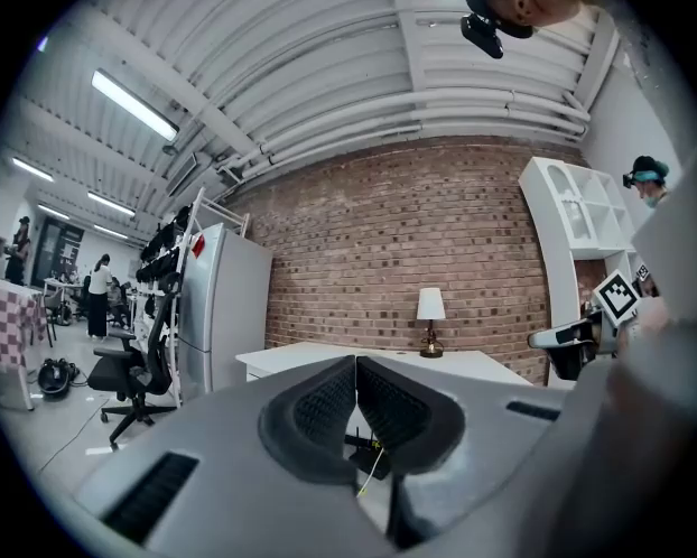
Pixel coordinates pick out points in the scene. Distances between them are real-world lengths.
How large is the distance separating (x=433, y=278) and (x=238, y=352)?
142.9 cm

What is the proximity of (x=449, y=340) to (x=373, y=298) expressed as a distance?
55.6 centimetres

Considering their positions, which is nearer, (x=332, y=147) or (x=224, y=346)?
(x=224, y=346)

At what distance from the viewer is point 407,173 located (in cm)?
120.9

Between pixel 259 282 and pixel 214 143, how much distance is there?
1990mm

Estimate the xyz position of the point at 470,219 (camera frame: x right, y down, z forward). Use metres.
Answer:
(0.847, -0.417, 0.987)

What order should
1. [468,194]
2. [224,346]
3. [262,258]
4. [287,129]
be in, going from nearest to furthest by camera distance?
[224,346]
[468,194]
[262,258]
[287,129]

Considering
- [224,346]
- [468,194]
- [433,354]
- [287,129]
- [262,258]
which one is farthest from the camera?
[287,129]

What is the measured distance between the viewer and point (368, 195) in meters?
1.289

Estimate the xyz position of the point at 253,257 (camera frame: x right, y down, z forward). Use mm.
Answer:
(-742, -170, 1220)

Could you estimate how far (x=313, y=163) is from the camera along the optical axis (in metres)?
1.604

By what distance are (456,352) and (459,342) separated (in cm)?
6.7

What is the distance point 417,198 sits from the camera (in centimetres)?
114.3

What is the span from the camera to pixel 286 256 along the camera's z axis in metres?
1.456

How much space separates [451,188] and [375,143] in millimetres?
880

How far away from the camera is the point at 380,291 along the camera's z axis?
1119mm

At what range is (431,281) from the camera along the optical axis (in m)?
1.015

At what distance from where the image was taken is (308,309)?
1278 mm

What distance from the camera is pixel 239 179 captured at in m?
1.709

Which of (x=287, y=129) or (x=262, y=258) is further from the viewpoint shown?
(x=287, y=129)

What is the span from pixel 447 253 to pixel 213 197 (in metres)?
3.075

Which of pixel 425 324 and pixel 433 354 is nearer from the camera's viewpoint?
pixel 433 354

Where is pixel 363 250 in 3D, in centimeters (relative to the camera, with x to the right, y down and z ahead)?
(11.0, -20.9, 121.6)
